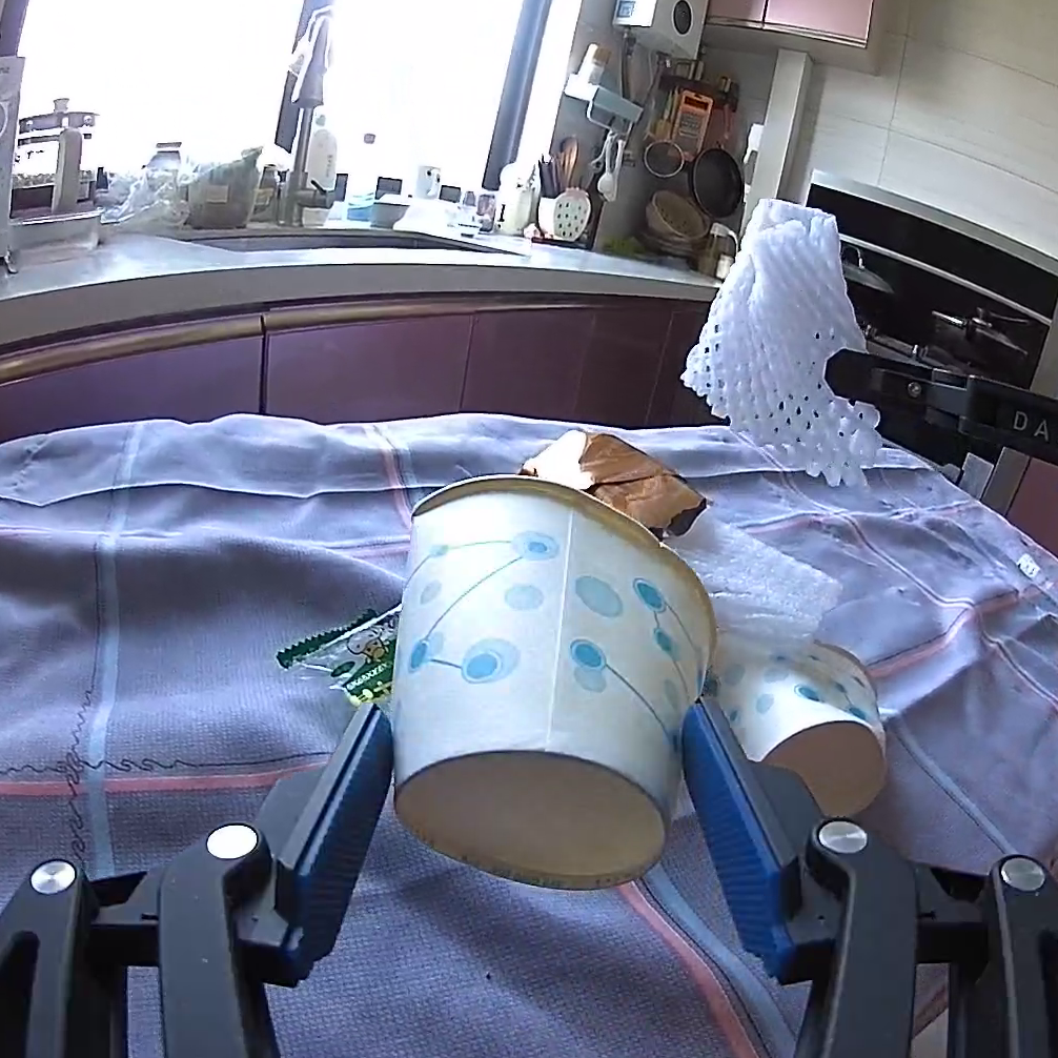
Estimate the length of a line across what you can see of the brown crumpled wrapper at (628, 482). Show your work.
True size ≈ 7.9 cm
Edges: (547, 444), (699, 515)
Size in the image = √((699 − 547)² + (515 − 444)²) = 168 px
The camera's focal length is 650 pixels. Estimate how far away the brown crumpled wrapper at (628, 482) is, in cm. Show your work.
Distance from the camera = focal length × true size ÷ size in the image = 650 × 7.9 ÷ 168 = 30.6 cm
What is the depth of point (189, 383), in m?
0.58
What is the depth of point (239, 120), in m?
1.02
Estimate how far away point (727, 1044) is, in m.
0.14
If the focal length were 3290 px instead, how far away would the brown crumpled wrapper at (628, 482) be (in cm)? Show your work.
Distance from the camera = focal length × true size ÷ size in the image = 3290 × 7.9 ÷ 168 = 154.7 cm
